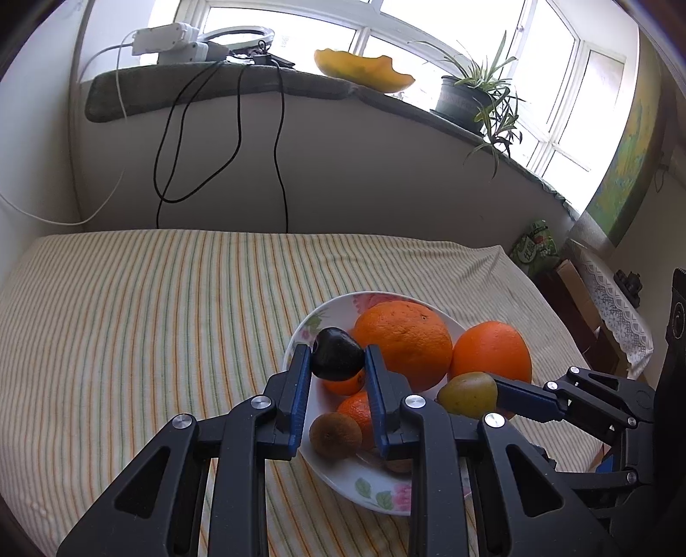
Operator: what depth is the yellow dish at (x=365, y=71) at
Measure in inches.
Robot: 12.3
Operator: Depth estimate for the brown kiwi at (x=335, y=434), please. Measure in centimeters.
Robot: 11.3
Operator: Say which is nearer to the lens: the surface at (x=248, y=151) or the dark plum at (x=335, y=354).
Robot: dark plum at (x=335, y=354)
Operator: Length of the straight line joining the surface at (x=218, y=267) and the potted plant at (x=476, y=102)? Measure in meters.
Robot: 0.535
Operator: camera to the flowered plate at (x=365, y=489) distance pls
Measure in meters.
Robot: 0.109
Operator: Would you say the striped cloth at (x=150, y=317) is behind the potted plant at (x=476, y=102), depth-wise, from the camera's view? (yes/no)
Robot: No
